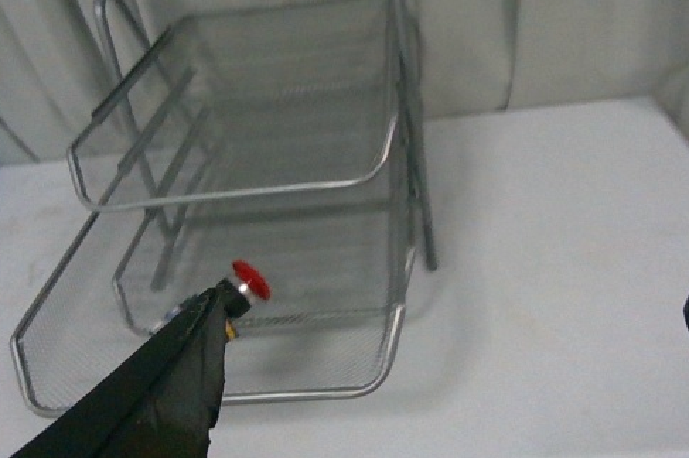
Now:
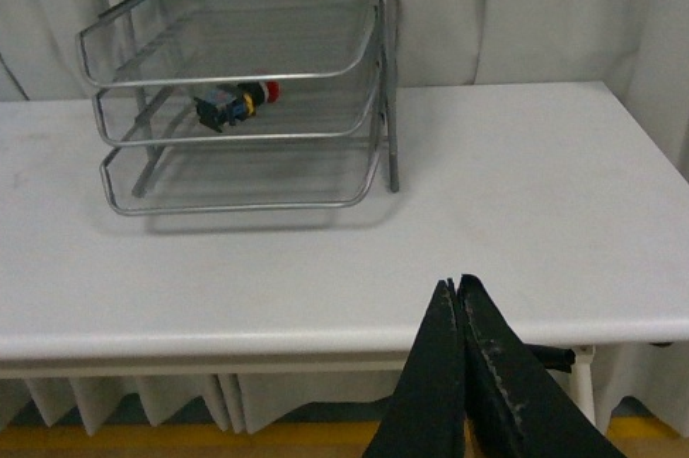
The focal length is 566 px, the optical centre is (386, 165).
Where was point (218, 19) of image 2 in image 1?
[224, 79]
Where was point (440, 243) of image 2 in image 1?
[488, 340]
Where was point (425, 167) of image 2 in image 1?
[463, 232]
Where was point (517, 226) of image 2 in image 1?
[572, 311]
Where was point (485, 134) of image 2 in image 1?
[526, 181]
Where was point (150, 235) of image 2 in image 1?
hidden
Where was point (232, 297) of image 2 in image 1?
[268, 426]
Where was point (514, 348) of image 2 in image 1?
on the gripper
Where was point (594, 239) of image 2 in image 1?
[661, 326]
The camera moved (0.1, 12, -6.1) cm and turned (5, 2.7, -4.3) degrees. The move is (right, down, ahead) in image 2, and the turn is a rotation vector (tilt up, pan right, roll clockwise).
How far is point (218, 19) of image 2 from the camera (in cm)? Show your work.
Match in image 1: (224, 79)
Lens distortion: small
With the camera's turn undone = (224, 79) rotated by (-5, -2.7, 4.3) degrees = (202, 115)
Parallax in y = 115 − 19 = 96 px
Pixels from centre = 115 − 165 = -50 px
Depth = (focal length × move down − pixels from centre × move ahead) / parallax = (566 × 12 − (-50) × (-6.1)) / 96 = (6792 − 305) / 96 = 6487 / 96 = 67.6 cm
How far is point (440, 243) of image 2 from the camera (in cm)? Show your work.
Match in image 1: (488, 340)
Lens distortion: small
With the camera's turn undone = (488, 340) rotated by (-5, -2.7, 4.3) degrees = (448, 401)
Parallax in y = 401 − 243 = 158 px
Pixels from centre = 401 − 165 = 236 px
Depth = (focal length × move down − pixels from centre × move ahead) / parallax = (566 × 12 − 236 × (-6.1)) / 158 = (6792 − (-1439.6)) / 158 = 8231.6 / 158 = 52.1 cm
